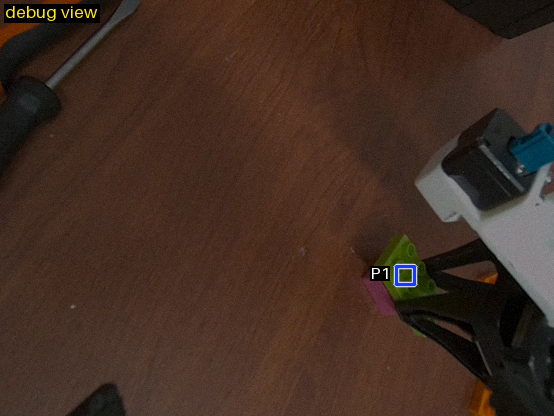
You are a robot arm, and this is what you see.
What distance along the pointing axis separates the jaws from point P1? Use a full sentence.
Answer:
To be level with point P1, the gripper must still advance 15.7 cm.
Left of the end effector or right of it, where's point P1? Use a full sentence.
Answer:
To reach point P1, the hand has to go right.
